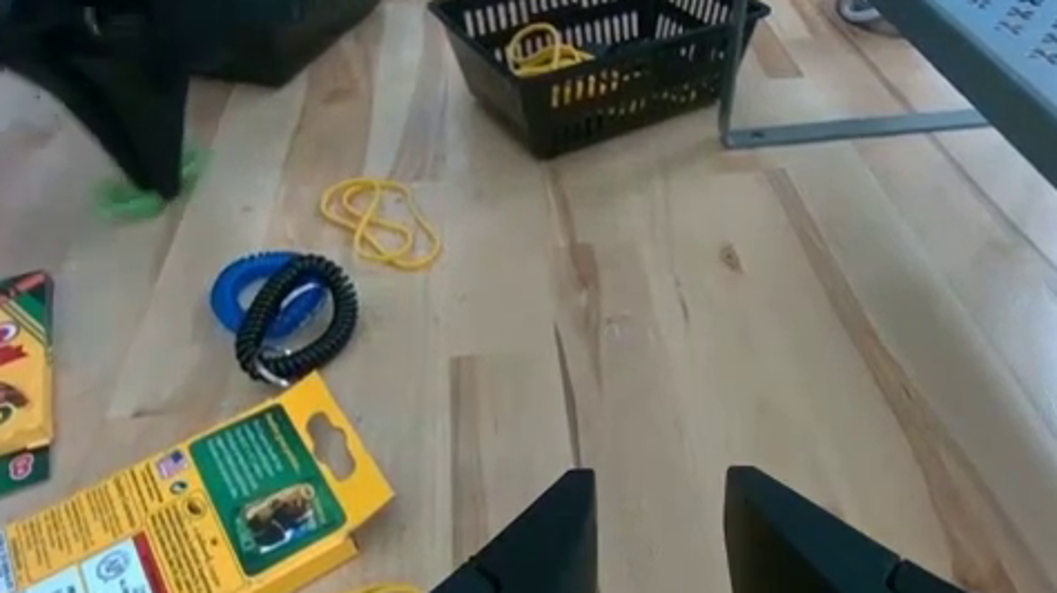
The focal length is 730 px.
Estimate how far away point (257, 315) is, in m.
0.280
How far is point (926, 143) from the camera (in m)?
0.396
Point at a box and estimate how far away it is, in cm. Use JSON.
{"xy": [132, 571], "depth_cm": 21.9}
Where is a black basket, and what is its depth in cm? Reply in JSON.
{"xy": [658, 88], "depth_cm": 39.0}
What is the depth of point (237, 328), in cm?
29.6
